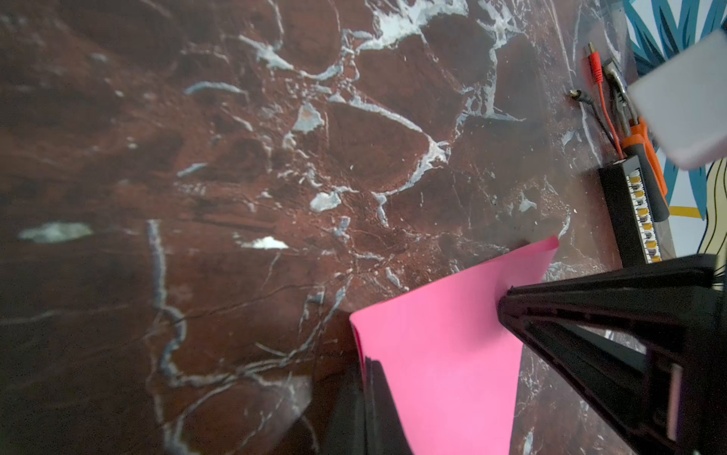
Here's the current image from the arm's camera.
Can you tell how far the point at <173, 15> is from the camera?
roughly 83 mm
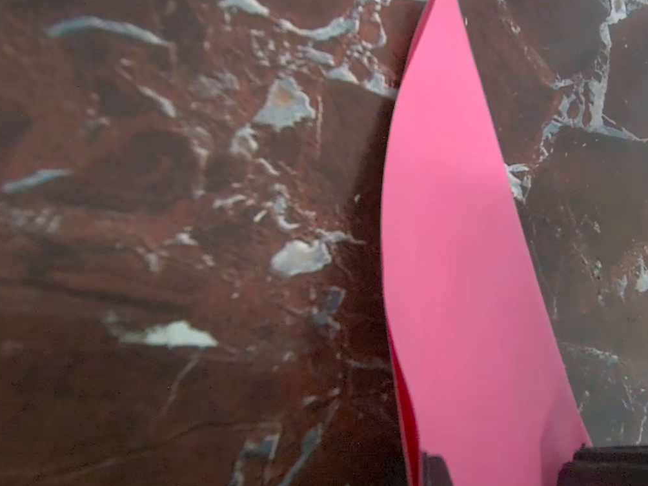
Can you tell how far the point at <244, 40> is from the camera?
roughly 97 mm
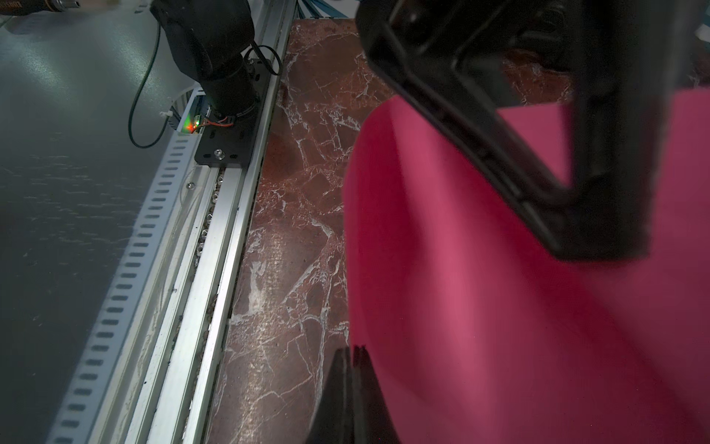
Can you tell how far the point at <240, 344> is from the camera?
roughly 243 mm
